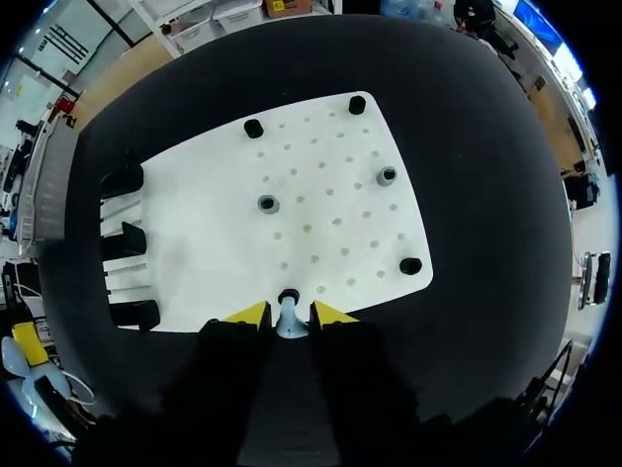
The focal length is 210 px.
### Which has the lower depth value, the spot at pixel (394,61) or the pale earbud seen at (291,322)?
The pale earbud seen at (291,322).

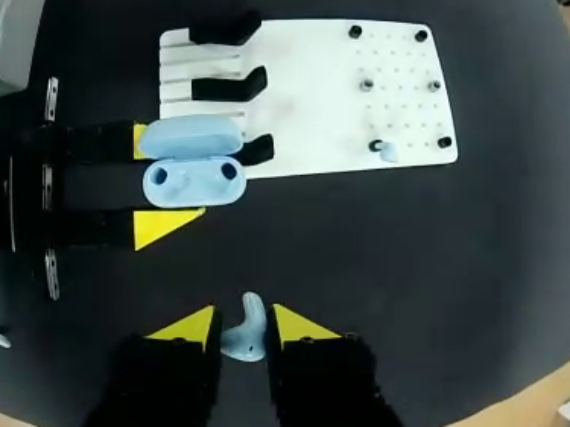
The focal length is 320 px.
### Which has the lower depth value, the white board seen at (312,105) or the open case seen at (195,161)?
The open case.

